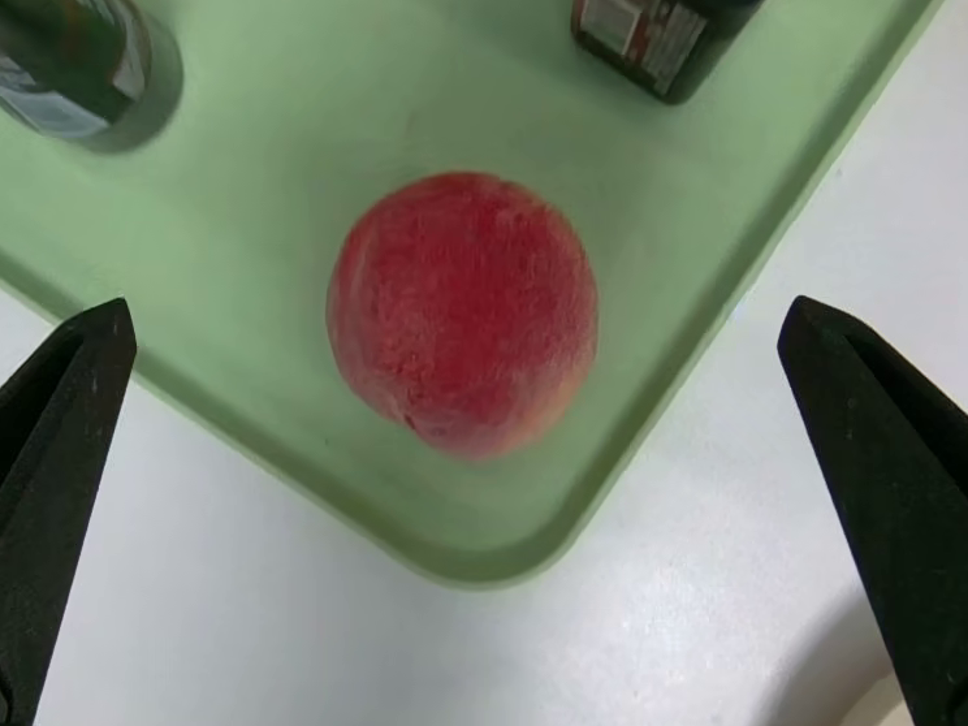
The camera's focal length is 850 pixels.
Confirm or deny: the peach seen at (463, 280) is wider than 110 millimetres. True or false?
false

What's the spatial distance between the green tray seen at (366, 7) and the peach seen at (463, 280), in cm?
11.9 centimetres

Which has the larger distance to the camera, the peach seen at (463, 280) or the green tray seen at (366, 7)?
the green tray

